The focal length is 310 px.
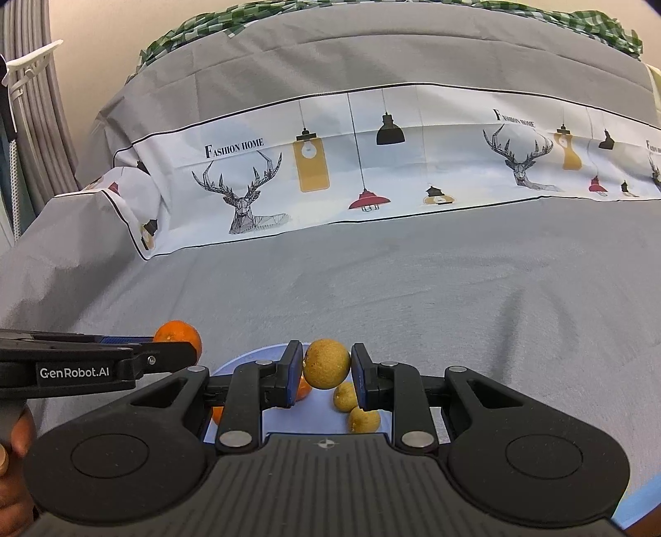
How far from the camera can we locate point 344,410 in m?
0.246

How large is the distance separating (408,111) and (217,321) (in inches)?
20.22

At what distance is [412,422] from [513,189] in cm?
65.4

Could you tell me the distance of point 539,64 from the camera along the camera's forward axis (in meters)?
0.457

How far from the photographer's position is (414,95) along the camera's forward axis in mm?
519

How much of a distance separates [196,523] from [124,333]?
44.0cm

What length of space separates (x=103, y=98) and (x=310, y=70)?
2.316 ft

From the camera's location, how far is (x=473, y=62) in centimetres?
48.3

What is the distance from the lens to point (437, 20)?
0.458 meters

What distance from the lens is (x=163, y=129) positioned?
0.554 meters

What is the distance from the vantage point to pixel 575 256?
0.361 metres

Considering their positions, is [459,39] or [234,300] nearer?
[234,300]

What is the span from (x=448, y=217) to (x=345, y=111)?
0.950 feet

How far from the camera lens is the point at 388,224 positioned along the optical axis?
0.509 metres

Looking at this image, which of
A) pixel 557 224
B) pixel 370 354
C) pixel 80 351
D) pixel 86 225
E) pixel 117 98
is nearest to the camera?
pixel 80 351

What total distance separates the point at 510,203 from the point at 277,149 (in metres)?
0.480

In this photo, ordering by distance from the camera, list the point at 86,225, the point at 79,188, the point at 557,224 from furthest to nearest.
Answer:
1. the point at 79,188
2. the point at 557,224
3. the point at 86,225

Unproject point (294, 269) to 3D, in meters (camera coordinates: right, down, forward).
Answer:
(-0.048, -0.011, 0.446)

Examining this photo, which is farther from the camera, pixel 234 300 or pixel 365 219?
pixel 365 219

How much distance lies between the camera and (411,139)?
0.562 metres

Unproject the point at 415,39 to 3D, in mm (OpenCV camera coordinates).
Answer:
(179, -488, 477)

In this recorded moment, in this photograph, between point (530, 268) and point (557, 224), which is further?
point (557, 224)

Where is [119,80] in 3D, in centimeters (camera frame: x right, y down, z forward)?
(-63.2, -59.7, 63.3)
